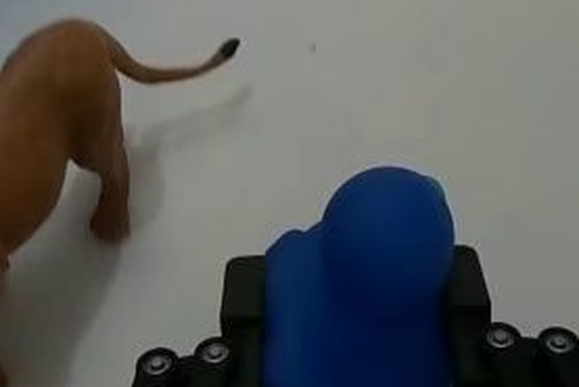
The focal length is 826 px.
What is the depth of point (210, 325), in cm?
18.3
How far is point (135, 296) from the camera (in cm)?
18.6
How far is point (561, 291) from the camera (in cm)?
19.3
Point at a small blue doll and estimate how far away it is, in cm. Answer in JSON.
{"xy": [364, 291], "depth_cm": 15.0}
